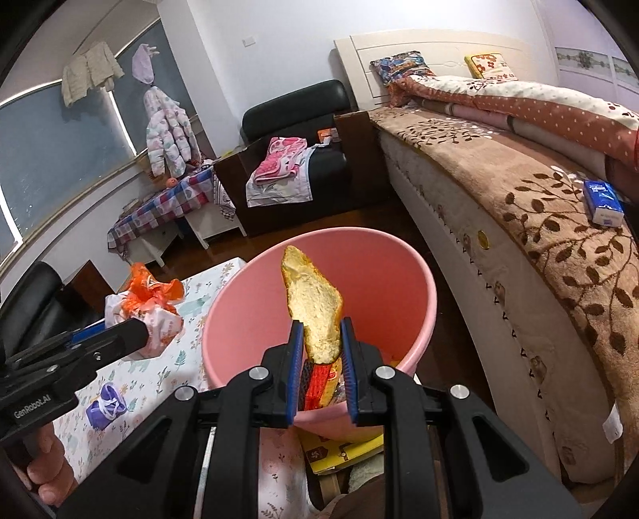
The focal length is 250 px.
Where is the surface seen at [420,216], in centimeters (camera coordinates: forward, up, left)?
(85.2, 17.2, -36.9)

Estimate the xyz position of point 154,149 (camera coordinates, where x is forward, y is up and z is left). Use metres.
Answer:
(1.310, 0.803, 1.172)

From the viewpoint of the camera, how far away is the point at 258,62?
138.9cm

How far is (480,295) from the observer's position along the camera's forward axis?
44.3cm

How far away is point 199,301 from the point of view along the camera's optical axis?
0.330 metres

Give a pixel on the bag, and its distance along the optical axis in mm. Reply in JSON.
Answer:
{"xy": [150, 308], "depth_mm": 126}

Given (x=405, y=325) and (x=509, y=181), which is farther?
(x=509, y=181)

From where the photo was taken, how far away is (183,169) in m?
1.500

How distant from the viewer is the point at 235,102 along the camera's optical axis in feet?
5.194

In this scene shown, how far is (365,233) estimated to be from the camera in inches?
10.67

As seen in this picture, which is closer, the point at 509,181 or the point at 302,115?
the point at 509,181

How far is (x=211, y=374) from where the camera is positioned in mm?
174

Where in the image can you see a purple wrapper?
[106,407]

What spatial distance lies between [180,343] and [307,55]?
200.0 cm

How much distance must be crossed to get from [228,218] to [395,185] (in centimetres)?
100.2

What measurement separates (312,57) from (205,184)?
1251 mm

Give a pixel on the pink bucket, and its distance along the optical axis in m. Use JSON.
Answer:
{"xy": [383, 280], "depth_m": 0.275}

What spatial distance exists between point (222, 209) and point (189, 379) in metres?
1.341

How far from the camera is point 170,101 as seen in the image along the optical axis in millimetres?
1287

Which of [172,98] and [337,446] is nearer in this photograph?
[337,446]
